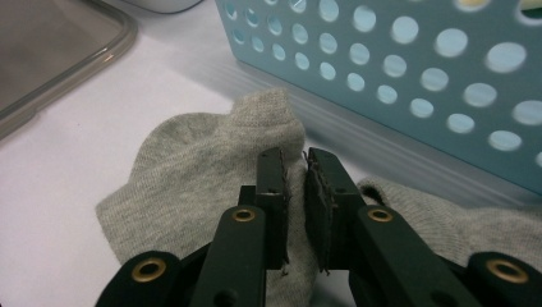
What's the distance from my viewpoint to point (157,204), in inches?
Around 4.0 in.
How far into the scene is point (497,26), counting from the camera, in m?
It's 0.076 m away.
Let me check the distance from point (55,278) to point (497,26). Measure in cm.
Around 18.2 cm.
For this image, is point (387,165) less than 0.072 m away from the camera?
No
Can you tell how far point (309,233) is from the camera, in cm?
Estimated at 8.7 cm.
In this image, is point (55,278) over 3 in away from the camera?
Yes
